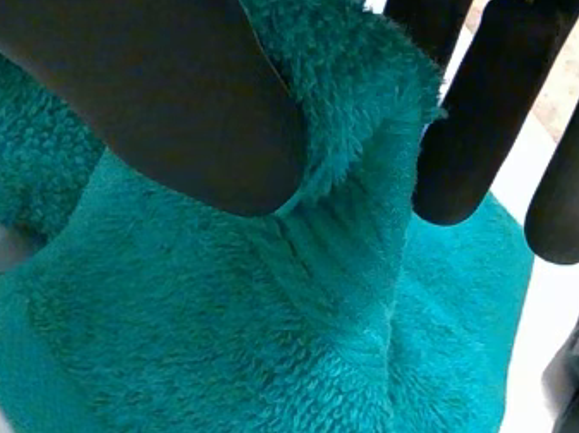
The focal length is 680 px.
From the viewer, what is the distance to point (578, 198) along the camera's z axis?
0.129 meters

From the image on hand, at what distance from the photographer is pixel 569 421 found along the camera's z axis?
26.7 centimetres

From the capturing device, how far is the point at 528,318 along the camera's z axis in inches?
12.71

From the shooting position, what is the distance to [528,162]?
495mm

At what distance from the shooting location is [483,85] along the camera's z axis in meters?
0.141

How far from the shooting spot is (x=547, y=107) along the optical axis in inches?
23.95

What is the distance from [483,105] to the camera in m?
0.141

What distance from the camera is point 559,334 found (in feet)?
1.112
